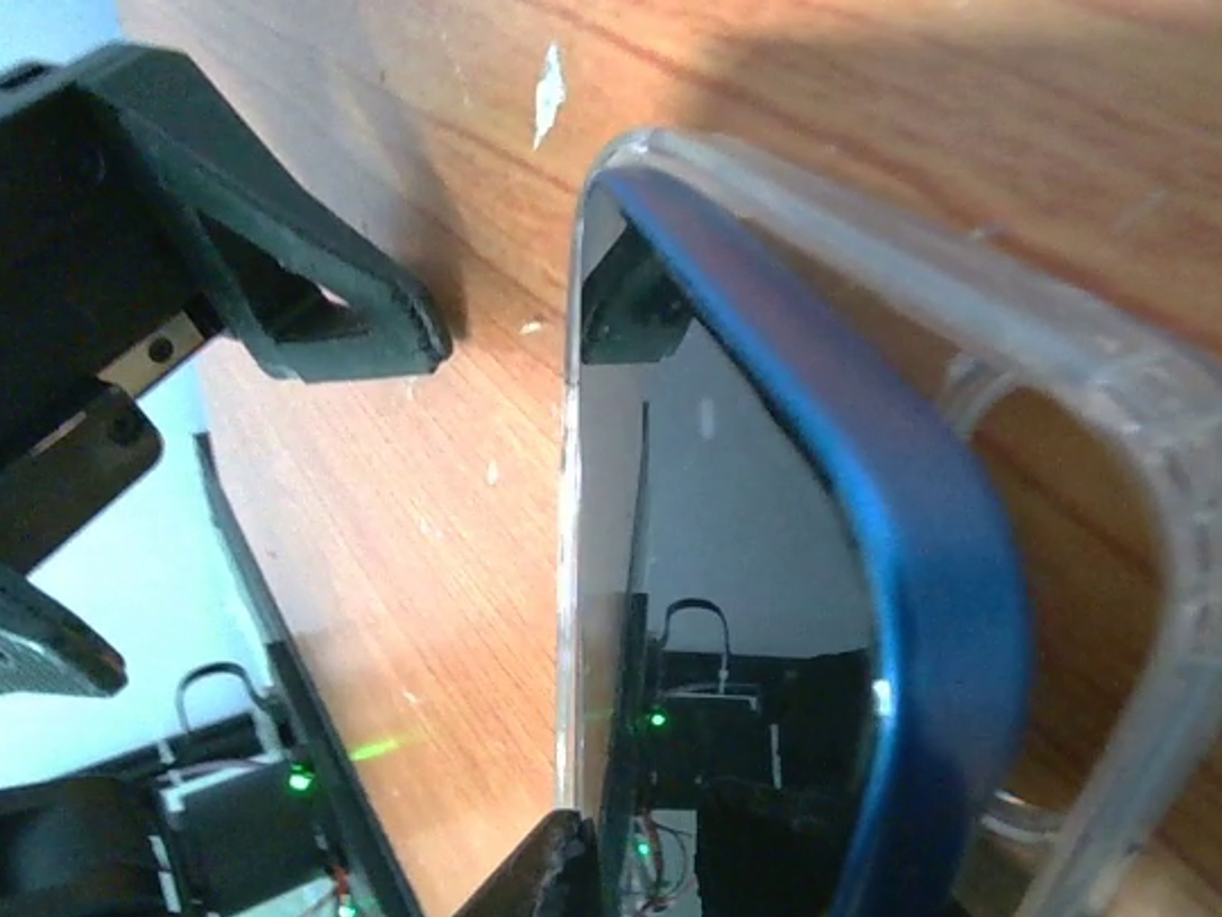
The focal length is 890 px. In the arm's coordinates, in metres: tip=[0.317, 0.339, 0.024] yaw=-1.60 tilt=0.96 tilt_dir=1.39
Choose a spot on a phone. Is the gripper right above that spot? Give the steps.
Phone: pixel (799, 644)
Where the gripper would land: (714, 840)
Error right in the picture: about 0.012 m
Error up in the picture: about 0.029 m
Picture right, in the arm's axes = (cos(yaw), sin(yaw)) = (cos(-1.60), sin(-1.60)) = (-0.029, -1.000)
Picture up, in the arm's axes = (-sin(yaw), cos(yaw)) = (1.000, -0.029)
Move = error right * picture right + error up * picture up = 0.012 * (-0.029, -1.000) + 0.029 * (1.000, -0.029) = (0.029, -0.013) m
New position = tip + move = (0.317, 0.339) + (0.029, -0.013) = (0.346, 0.326) m
Length of the move = sqrt(0.029^2 + (-0.013)^2) = 0.032 m
Lined up (within 0.02 m)? 0.032 >= 0.02, so no
